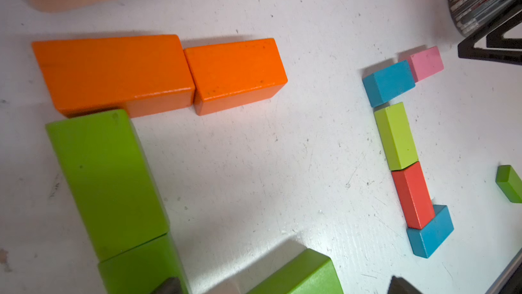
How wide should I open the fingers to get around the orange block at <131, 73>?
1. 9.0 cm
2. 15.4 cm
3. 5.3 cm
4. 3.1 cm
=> 4
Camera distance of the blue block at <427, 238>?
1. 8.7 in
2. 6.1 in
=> 1
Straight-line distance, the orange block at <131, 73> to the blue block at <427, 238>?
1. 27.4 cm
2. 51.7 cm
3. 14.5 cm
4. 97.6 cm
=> 1
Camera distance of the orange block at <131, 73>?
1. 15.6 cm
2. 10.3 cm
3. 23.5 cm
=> 2
